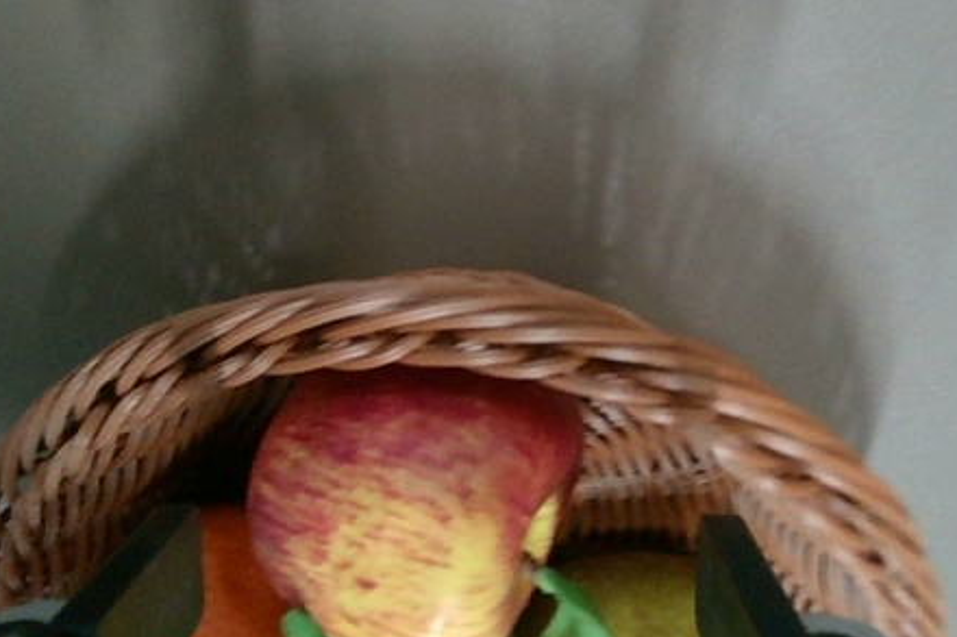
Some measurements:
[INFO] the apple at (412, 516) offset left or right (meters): left by 0.007
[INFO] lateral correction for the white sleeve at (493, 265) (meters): No white sleeve in view.
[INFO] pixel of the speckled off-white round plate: Not visible.
